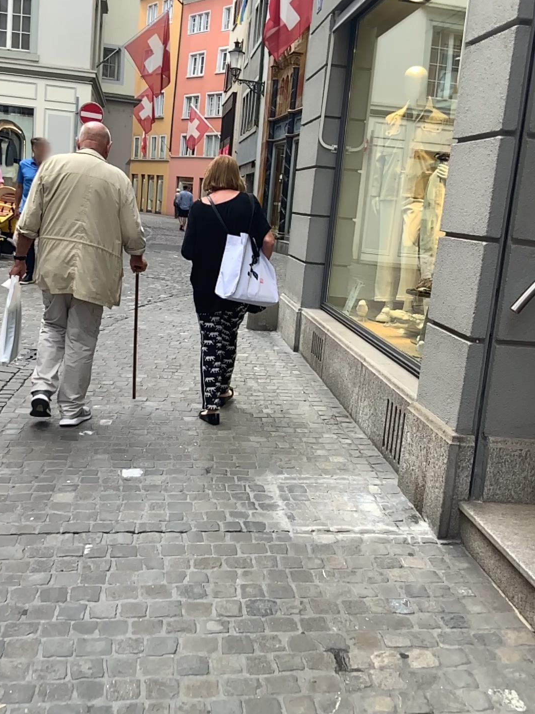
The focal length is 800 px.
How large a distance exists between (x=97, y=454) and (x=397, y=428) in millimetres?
1517

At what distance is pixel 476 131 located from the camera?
327 cm

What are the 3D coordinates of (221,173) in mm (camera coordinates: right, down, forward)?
(-263, -1044, 4512)

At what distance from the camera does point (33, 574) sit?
2.80 m

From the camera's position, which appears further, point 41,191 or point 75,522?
point 41,191

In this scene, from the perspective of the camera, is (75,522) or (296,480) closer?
(75,522)

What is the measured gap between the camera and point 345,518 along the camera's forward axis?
11.3 ft

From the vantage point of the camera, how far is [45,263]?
4236 mm

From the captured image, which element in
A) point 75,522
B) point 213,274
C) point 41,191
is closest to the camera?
point 75,522

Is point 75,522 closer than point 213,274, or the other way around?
point 75,522

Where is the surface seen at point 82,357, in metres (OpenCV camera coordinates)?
(-1.04, 0.00, 4.49)

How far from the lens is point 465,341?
10.9ft

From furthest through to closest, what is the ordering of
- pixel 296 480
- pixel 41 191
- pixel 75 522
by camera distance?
pixel 41 191
pixel 296 480
pixel 75 522

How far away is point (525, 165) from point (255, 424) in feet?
7.36

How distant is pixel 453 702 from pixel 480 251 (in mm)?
1698

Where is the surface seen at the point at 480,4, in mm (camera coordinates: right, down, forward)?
(866, -1436, 3225)

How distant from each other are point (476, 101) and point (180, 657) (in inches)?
94.5

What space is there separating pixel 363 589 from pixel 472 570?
48 cm

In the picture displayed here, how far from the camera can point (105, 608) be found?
2.62 meters

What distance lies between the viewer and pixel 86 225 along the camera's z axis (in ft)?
13.8

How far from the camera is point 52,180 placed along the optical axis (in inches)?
162

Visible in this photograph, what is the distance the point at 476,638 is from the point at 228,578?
86 cm

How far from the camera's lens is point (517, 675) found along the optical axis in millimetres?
2398
